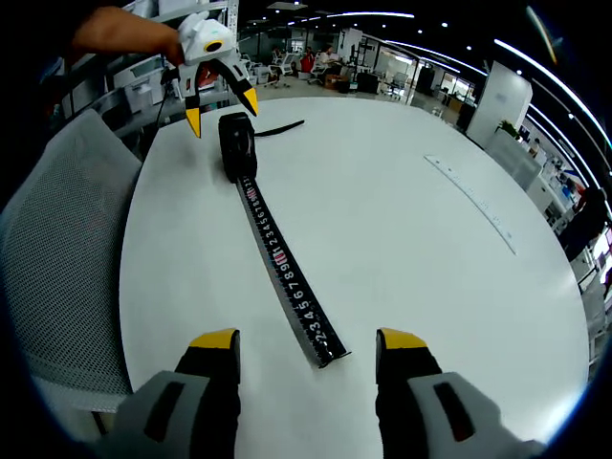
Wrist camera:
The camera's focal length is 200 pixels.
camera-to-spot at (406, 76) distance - 3.674 m
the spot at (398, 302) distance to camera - 0.177 m
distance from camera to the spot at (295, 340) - 0.150 m
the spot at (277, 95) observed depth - 2.925 m
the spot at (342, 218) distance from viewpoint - 0.237 m
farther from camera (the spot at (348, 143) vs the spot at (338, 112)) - The spot at (338, 112)
